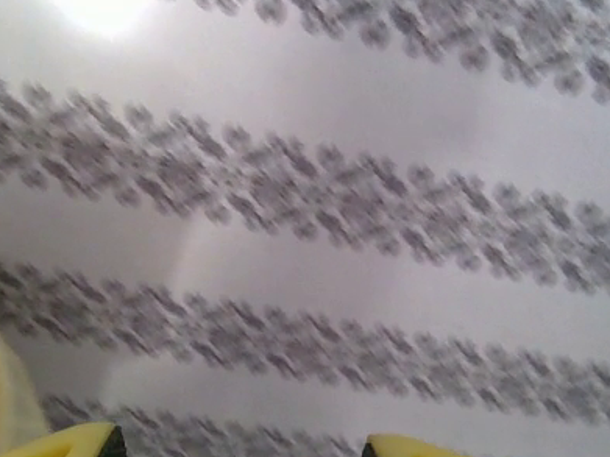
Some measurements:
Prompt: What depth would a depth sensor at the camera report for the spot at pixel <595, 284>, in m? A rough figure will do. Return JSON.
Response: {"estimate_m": 0.46}

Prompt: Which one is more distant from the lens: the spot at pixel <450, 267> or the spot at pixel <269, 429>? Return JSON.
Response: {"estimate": "spot at pixel <269, 429>"}

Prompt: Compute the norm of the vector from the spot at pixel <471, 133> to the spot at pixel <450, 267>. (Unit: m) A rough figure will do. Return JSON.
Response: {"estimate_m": 0.10}

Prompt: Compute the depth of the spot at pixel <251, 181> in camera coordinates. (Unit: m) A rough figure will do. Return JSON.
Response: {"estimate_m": 0.39}

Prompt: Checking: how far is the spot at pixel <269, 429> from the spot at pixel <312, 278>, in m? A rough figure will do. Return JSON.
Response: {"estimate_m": 0.17}

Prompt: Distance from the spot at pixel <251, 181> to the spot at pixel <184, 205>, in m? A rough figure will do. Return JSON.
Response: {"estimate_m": 0.05}

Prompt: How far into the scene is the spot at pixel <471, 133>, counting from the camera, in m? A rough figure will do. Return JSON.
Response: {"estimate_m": 0.39}

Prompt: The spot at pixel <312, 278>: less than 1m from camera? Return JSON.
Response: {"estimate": true}

